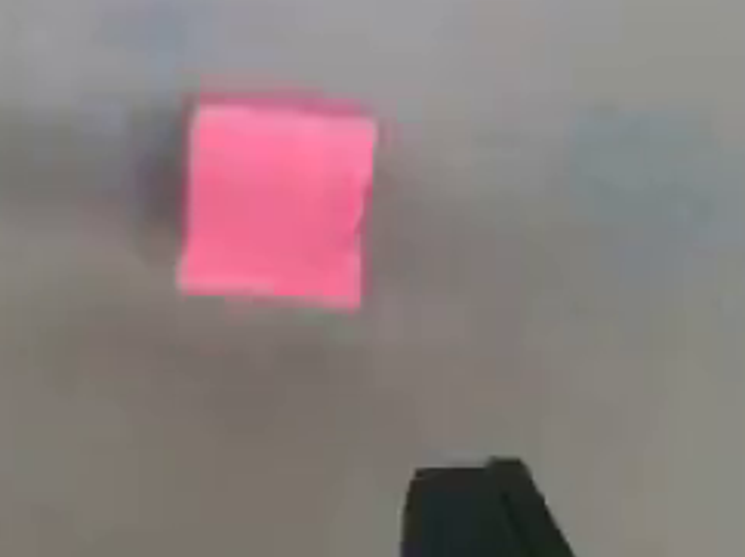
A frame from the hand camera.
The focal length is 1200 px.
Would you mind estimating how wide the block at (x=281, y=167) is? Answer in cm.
Around 5.8 centimetres across.

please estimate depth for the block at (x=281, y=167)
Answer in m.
Approximately 0.388 metres.

